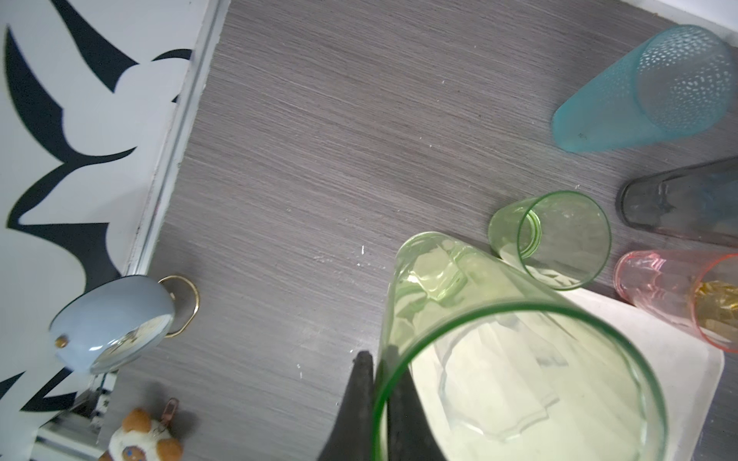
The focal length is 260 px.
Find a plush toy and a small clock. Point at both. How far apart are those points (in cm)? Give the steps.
Plush toy: at (139, 438), depth ≈ 29.1 cm
Small clock: at (108, 323), depth ≈ 23.2 cm
Offset across the image ≈ 14.6 cm
Depth offset = 29.1 − 23.2 = 5.9 cm
Distance = √(offset across the image² + depth offset²) = √(14.6² + 5.9²) = 15.7 cm
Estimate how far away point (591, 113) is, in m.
0.248
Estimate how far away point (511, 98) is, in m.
0.309
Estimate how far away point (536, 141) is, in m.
0.310
